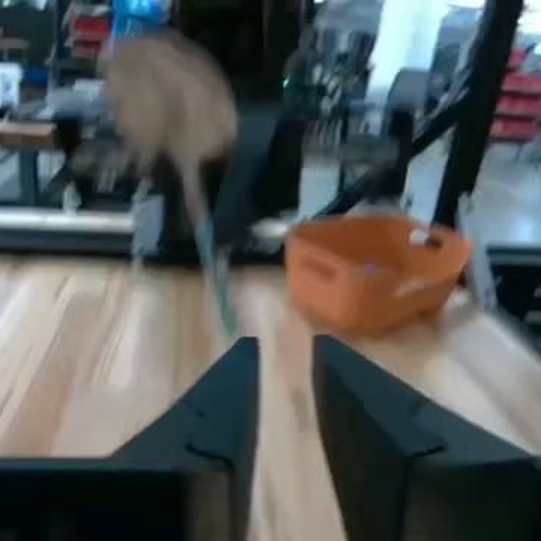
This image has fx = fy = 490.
To reach the orange bin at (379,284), the hand has to go right.
Along the gripper's pointing direction, the orange bin lies ahead of the fingertips by 33 centimeters.
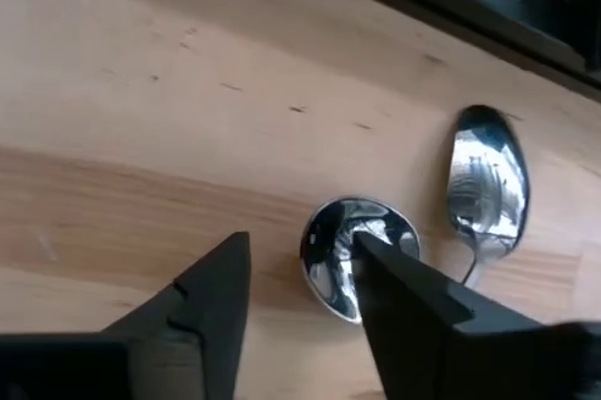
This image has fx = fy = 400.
To reach the spoon at (489,187), the hand has to go right.
Along the gripper's pointing direction, the spoon at (489,187) lies ahead of the fingertips by 3 centimeters.
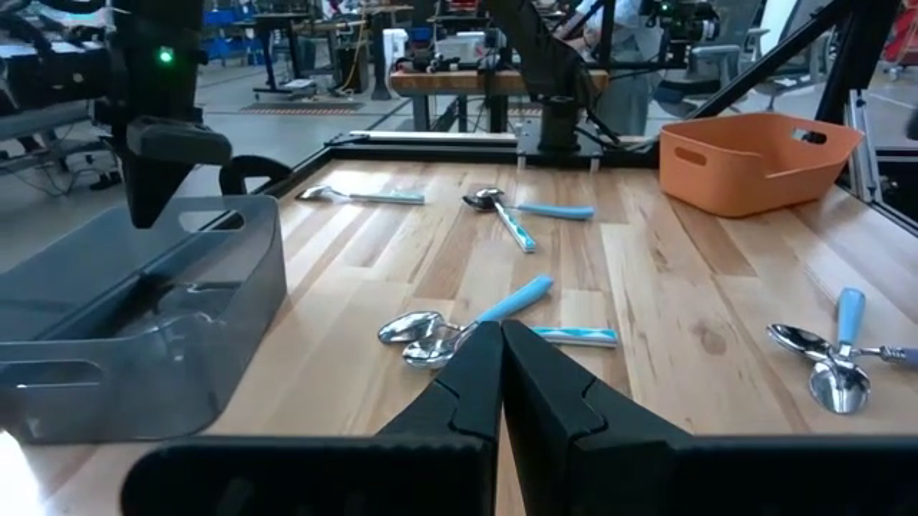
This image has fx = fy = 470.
To reach the blue patterned handle at (597,337), the hand has to go right.
Along the gripper's pointing direction, the blue patterned handle at (597,337) lies ahead of the fingertips by 20 centimeters.
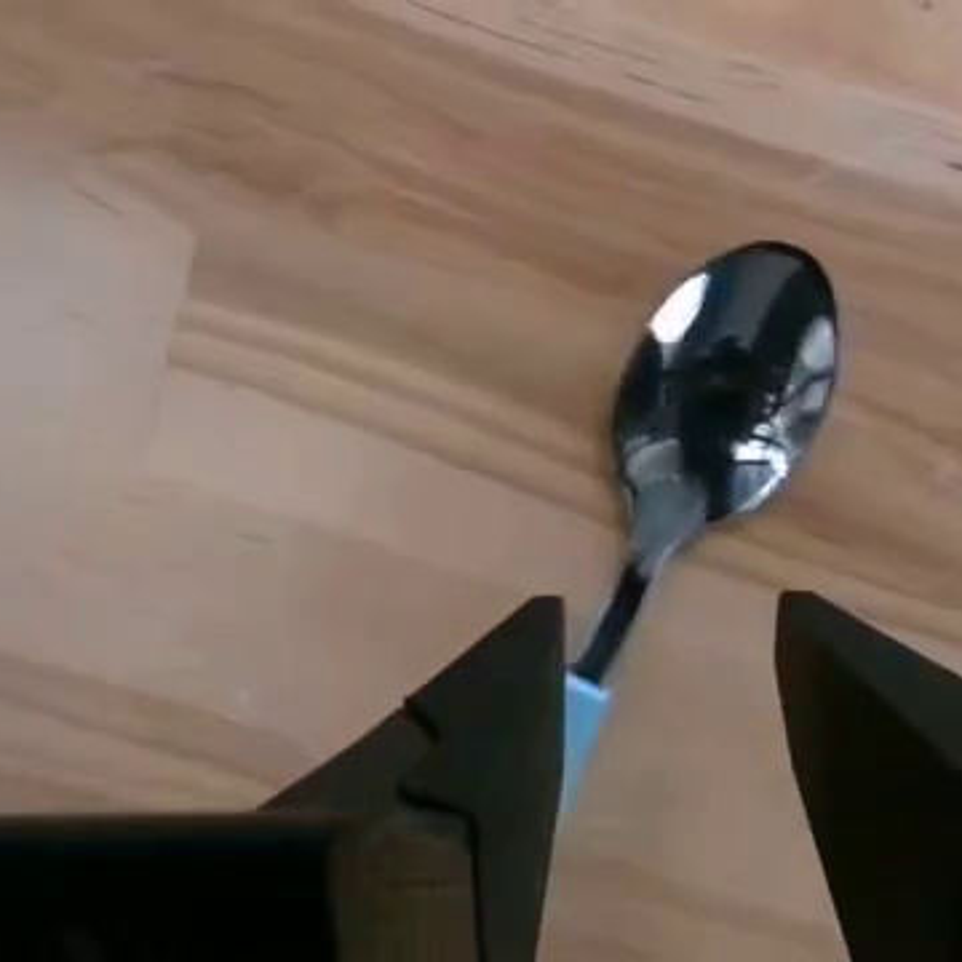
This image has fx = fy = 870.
Along the gripper's pointing direction, the spoon lies ahead of the fingertips by 3 centimeters.
